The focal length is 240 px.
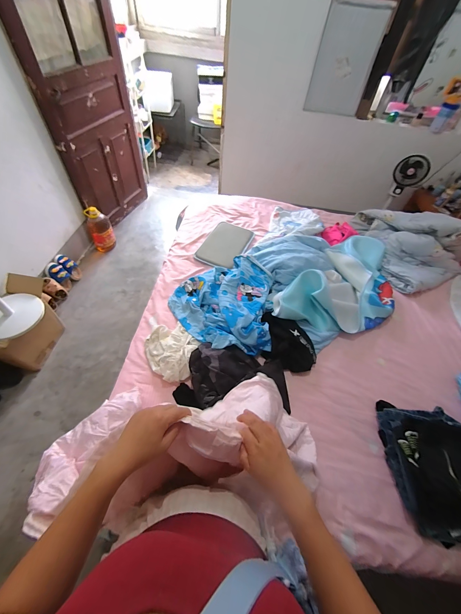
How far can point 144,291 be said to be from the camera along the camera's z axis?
1.885m

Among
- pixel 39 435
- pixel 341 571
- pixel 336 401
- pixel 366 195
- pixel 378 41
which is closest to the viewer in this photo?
pixel 341 571

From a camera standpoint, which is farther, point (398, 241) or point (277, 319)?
point (398, 241)

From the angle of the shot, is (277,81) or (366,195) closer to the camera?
(277,81)

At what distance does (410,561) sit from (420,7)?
272.8 centimetres

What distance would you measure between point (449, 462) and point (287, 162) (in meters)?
2.416

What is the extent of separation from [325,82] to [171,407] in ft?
7.886

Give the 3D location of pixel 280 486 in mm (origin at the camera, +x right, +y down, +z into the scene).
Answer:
(80, 285, 387)

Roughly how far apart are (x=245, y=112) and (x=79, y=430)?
239.3cm

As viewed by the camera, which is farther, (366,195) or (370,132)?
(366,195)

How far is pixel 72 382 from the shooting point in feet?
4.614

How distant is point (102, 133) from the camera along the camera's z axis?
6.095ft

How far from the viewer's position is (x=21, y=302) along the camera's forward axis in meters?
1.305

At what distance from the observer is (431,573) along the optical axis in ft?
2.329

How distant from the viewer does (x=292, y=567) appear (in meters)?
0.359

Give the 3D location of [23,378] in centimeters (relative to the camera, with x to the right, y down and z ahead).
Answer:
(-120.3, 41.7, 142.1)

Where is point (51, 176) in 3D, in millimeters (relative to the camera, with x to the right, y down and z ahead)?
(-1186, -866, 1612)

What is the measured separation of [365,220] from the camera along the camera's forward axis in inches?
62.44

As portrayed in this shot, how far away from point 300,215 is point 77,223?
67.69 inches

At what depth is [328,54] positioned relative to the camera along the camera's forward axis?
1663 mm

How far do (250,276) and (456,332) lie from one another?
3.431 feet

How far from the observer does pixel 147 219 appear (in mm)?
2490

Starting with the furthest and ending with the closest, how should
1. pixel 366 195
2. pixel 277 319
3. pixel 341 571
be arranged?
pixel 366 195 > pixel 277 319 > pixel 341 571
